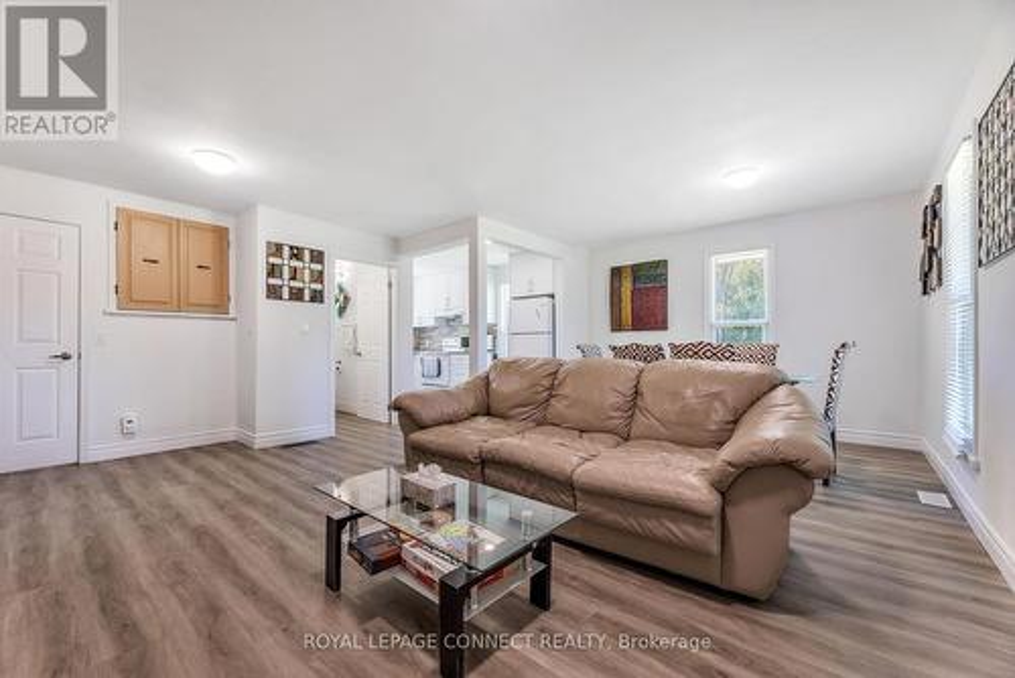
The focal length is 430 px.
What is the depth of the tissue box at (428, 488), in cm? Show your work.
Endpoints: (401, 490), (455, 490)
Real size ≈ 22.7 cm
Apparent size = 455 - 401 = 54 px
Distance = focal length × real size / apparent size = 430 × 22.7 / 54 = 180.8 cm
